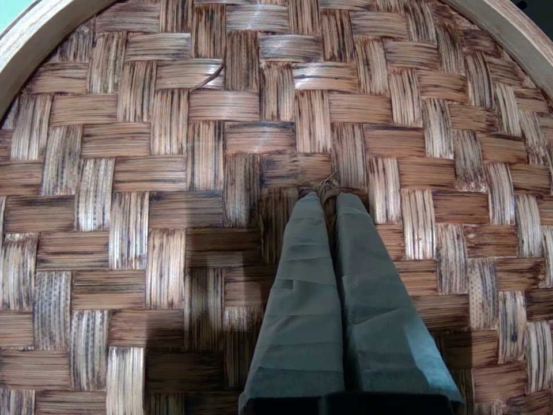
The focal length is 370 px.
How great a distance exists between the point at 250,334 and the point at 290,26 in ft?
0.352

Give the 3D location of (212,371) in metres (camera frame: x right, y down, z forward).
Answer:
(-0.020, 0.053, 0.120)

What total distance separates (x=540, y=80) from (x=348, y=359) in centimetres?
14.1

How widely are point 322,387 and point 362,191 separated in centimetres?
7.5

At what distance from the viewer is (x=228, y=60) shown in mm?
131

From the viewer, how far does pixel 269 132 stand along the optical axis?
12.8cm

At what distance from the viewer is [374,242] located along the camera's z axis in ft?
0.322

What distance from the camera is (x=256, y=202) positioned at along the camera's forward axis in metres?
0.125

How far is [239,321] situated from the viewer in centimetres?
12.2

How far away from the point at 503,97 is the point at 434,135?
0.116 ft

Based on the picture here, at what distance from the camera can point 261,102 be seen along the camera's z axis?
0.424ft

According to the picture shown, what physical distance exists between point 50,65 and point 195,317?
0.320 ft

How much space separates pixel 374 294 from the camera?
83 mm

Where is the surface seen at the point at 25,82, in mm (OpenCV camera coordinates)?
(-84, -42, 128)

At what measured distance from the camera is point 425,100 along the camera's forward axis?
13.3 cm

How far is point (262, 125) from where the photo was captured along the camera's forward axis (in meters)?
0.128

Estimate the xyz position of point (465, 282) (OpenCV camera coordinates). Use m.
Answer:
(0.066, 0.026, 0.128)

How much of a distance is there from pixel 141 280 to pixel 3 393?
57 millimetres
